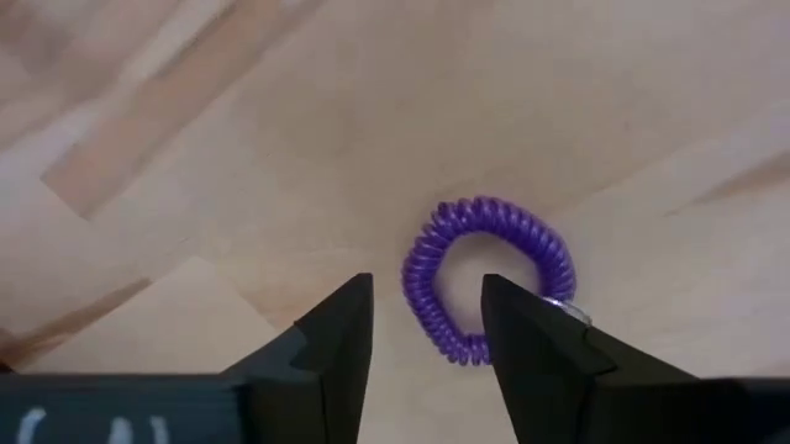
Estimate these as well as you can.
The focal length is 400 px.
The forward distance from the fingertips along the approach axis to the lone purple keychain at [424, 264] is 0.013 meters.
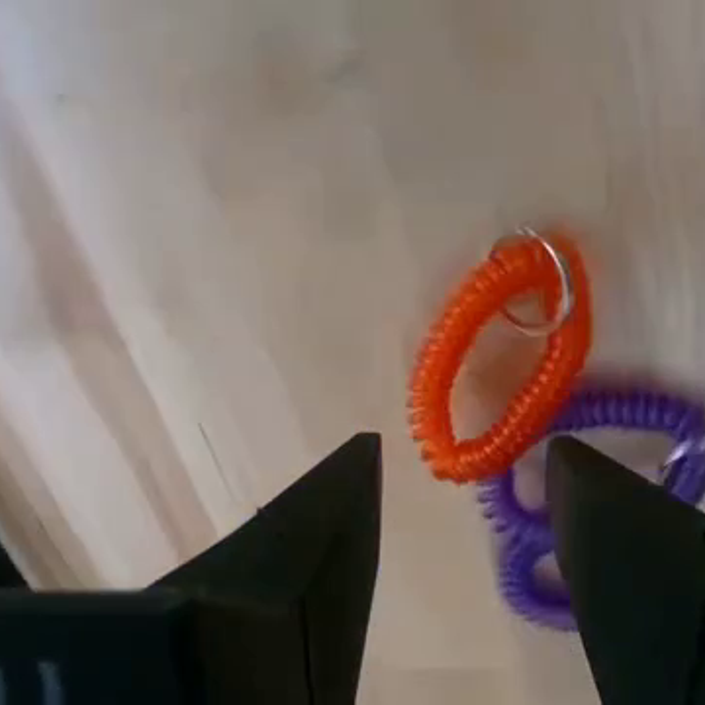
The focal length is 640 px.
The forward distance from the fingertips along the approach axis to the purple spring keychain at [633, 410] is 0.043 meters.
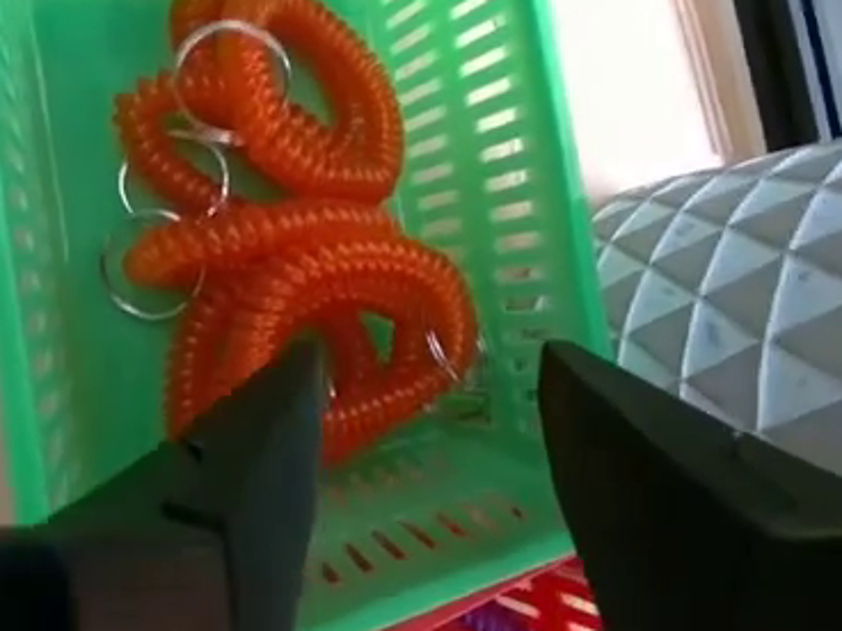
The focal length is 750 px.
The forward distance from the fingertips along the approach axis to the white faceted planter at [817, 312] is 0.022 meters.
